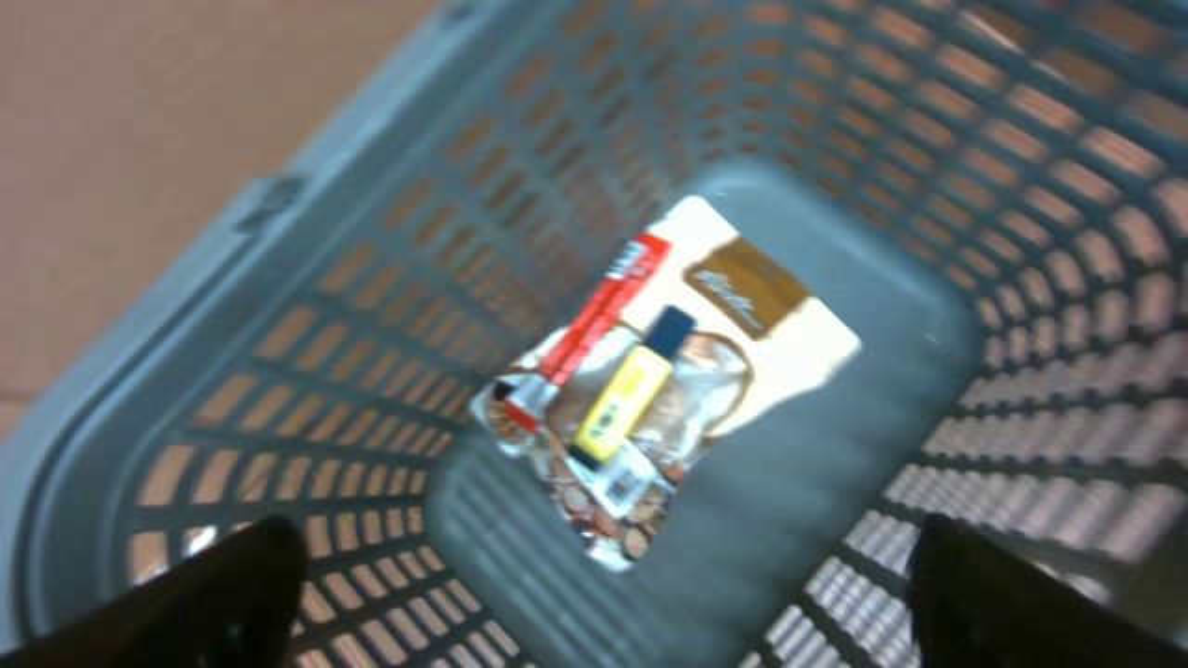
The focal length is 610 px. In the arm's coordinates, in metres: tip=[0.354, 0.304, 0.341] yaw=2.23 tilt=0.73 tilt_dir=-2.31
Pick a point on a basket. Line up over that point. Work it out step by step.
Basket: pixel (930, 141)
Going straight down, the gripper lands at: (663, 509)
Gap right in the image ≈ 0.148 m
Gap up in the image ≈ 0.191 m
Image right, in the arm's axes = (cos(yaw), sin(yaw)) = (cos(2.23), sin(2.23)) = (-0.612, 0.790)
Image up, in the arm's axes = (-sin(yaw), cos(yaw)) = (-0.790, -0.612)
Move = gap right × image right + gap up × image up = 0.148 × (-0.612, 0.790) + 0.191 × (-0.790, -0.612) = (-0.241, 0.000) m
Target = tip + move = (0.354, 0.304) + (-0.241, 0.000) = (0.113, 0.304) m
Distance to move = √((-0.241)² + 0.000²) = 0.241 m
Already lined up (within 0.02 m)? 0.241 ≥ 0.02, so no
